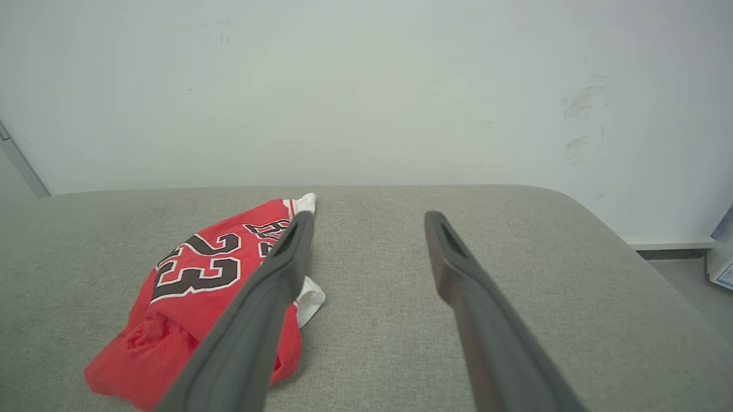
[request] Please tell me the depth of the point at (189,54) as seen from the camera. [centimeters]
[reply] 56 centimeters
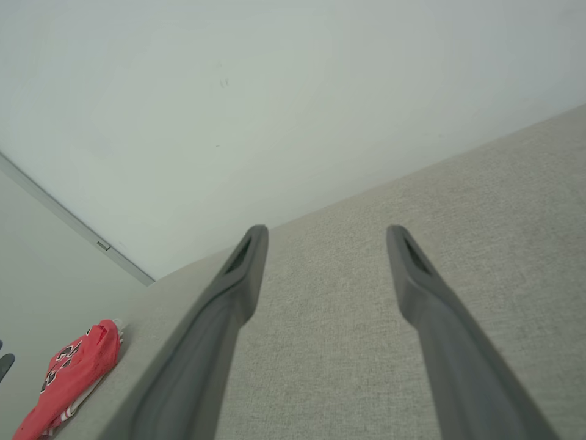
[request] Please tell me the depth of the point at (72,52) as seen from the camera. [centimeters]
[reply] 61 centimeters
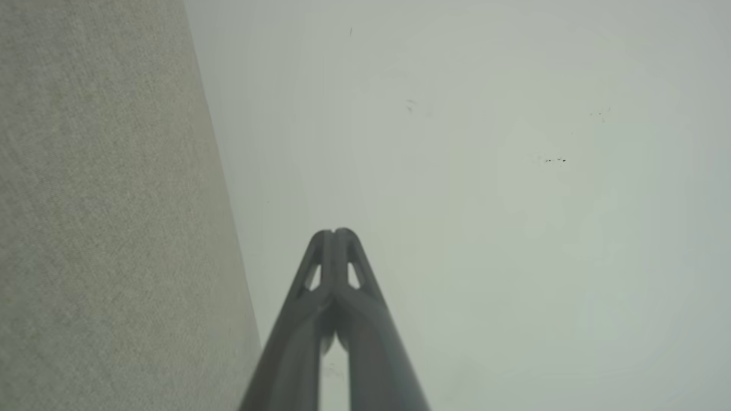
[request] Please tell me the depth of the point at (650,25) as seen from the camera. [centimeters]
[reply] 52 centimeters
